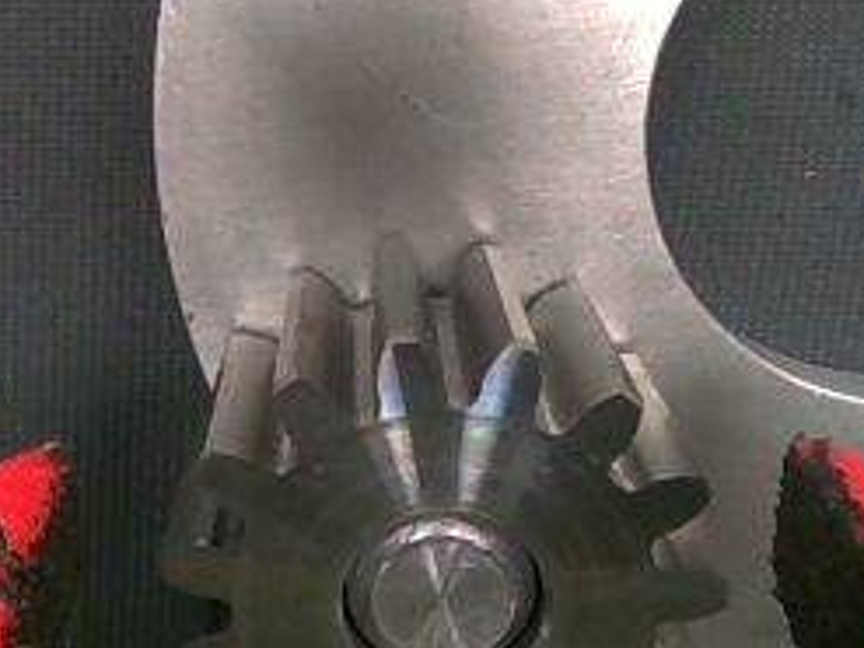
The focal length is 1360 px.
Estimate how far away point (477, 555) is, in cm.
9.8
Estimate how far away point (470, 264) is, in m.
0.120
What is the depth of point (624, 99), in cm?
12.0
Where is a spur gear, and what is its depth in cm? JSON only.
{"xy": [421, 516], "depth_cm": 9.7}
